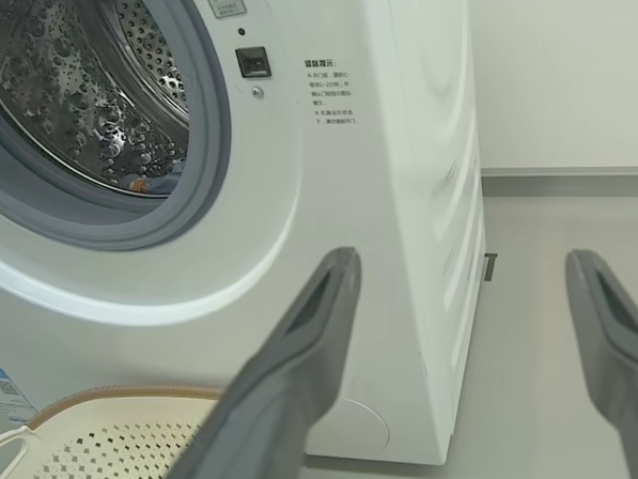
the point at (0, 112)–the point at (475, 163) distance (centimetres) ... 52
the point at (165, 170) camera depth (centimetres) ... 58
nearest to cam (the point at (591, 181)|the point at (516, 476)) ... point at (516, 476)
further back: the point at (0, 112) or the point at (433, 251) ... point at (0, 112)
